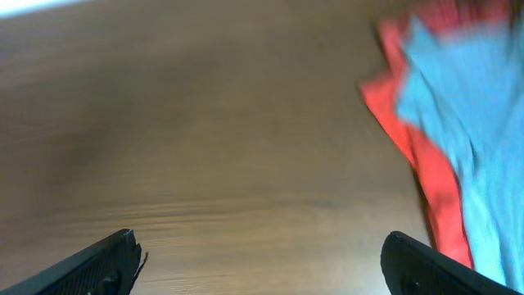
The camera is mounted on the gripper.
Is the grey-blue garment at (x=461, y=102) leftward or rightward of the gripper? right
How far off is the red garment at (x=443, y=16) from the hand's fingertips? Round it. 0.44 meters
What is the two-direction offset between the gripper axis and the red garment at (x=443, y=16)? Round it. right by 0.26 meters, then up by 0.08 meters
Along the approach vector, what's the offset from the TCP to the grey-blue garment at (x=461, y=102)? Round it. 0.26 meters
